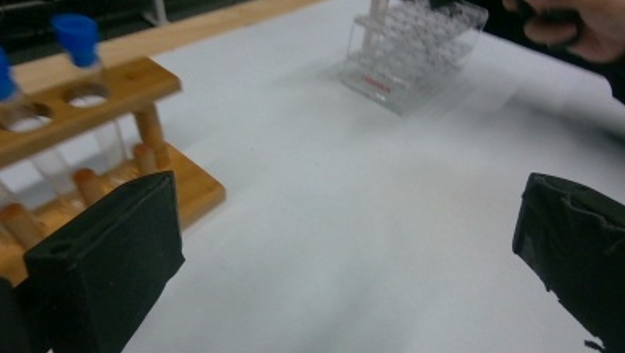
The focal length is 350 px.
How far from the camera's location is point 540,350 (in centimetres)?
20.6

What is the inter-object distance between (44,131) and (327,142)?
0.205 m

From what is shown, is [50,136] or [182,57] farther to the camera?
[182,57]

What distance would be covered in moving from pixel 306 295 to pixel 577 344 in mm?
167

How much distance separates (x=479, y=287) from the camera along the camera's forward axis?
0.755 ft

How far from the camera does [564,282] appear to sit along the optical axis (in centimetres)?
7.2

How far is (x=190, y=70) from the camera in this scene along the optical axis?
1.211 ft

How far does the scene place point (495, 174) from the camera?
1.021ft

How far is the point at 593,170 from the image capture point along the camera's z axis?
1.093 ft

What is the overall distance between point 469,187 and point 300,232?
154 millimetres

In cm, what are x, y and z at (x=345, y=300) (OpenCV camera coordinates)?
(2.0, 7.5, 21.3)

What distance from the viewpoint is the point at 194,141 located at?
294 millimetres

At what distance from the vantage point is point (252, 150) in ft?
0.967

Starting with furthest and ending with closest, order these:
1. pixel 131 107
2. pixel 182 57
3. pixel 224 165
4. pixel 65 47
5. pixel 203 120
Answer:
pixel 182 57, pixel 203 120, pixel 224 165, pixel 131 107, pixel 65 47

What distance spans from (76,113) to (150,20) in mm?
1828

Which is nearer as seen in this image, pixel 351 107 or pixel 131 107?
pixel 131 107

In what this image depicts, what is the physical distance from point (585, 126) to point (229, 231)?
0.403 metres

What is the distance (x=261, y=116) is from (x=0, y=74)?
7.98 inches

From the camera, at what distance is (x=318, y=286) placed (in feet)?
0.714

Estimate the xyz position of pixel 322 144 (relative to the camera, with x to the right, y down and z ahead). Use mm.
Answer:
(9, -29, 312)

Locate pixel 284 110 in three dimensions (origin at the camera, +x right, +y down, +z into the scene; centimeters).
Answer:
(-2.7, -6.4, 34.0)

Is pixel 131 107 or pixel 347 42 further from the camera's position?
pixel 347 42

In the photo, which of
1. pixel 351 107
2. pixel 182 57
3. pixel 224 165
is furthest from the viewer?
pixel 182 57
